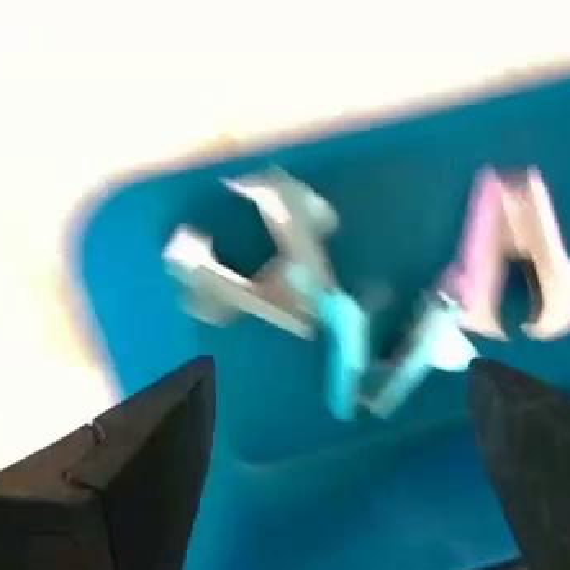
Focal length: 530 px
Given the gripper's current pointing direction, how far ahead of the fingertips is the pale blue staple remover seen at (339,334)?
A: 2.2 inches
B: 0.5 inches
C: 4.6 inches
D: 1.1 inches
A: 2.2 inches
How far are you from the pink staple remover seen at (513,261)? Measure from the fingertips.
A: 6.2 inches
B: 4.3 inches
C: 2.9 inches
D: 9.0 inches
B: 4.3 inches
